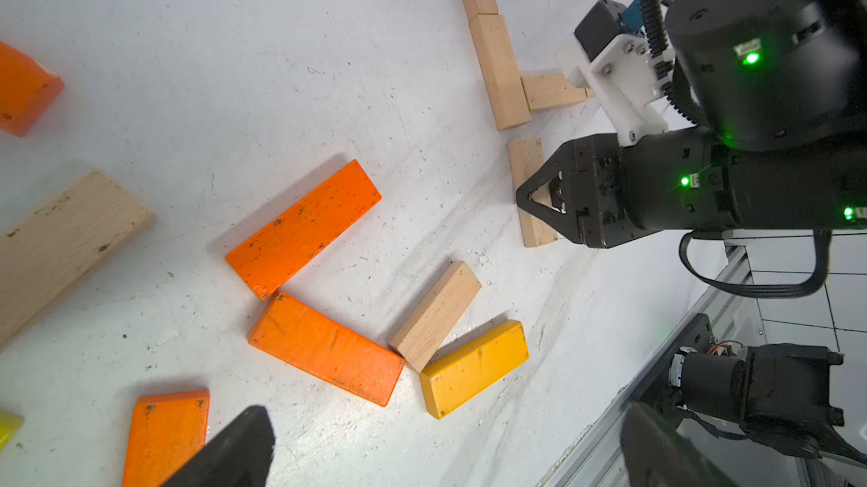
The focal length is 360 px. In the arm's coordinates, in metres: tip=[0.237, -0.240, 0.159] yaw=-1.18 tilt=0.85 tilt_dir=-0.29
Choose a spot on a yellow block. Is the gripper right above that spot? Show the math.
Yellow block: at (483, 361)
Going straight down, the gripper lands at: (302, 346)
Error right in the picture ≈ 0.128 m
Error up in the picture ≈ -0.022 m
Picture right, in the arm's axes = (cos(yaw), sin(yaw)) = (cos(-1.18), sin(-1.18)) = (0.381, -0.925)
Picture up, in the arm's axes = (-sin(yaw), cos(yaw)) = (0.925, 0.381)
Move = error right × picture right + error up × picture up = 0.128 × (0.381, -0.925) + (-0.022) × (0.925, 0.381) = (0.028, -0.127) m
Target = tip + move = (0.237, -0.240) + (0.028, -0.127) = (0.265, -0.367) m
Length of the move = √(0.028² + (-0.127)²) = 0.130 m
Lined up (within 0.02 m)? 0.130 ≥ 0.02, so no
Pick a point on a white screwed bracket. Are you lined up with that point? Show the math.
White screwed bracket: at (619, 75)
Going straight down, the gripper lands at: (302, 346)
Error right in the picture ≈ 0.169 m
Error up in the picture ≈ 0.156 m
Picture right, in the arm's axes = (cos(yaw), sin(yaw)) = (cos(-1.18), sin(-1.18)) = (0.381, -0.925)
Picture up, in the arm's axes = (-sin(yaw), cos(yaw)) = (0.925, 0.381)
Move = error right × picture right + error up × picture up = 0.169 × (0.381, -0.925) + 0.156 × (0.925, 0.381) = (0.209, -0.097) m
Target = tip + move = (0.237, -0.240) + (0.209, -0.097) = (0.446, -0.337) m
Length of the move = √(0.209² + (-0.097)²) = 0.230 m
Lined up (within 0.02 m)? 0.230 ≥ 0.02, so no
